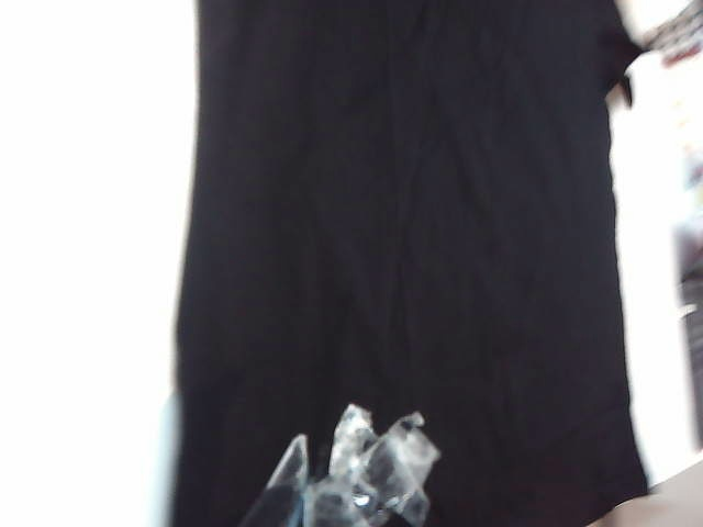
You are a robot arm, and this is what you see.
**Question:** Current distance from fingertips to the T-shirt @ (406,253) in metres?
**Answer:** 0.180 m

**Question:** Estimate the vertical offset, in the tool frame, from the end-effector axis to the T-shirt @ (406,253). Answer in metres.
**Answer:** 0.044 m down

